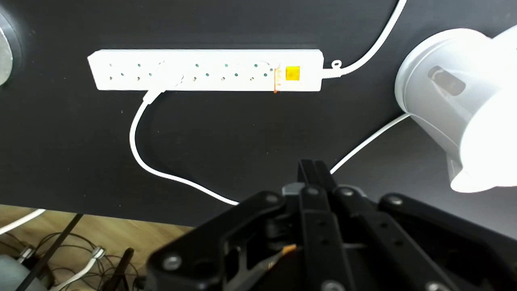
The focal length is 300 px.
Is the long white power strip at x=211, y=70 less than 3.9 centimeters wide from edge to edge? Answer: No.
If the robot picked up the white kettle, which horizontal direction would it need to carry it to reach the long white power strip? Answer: Left.
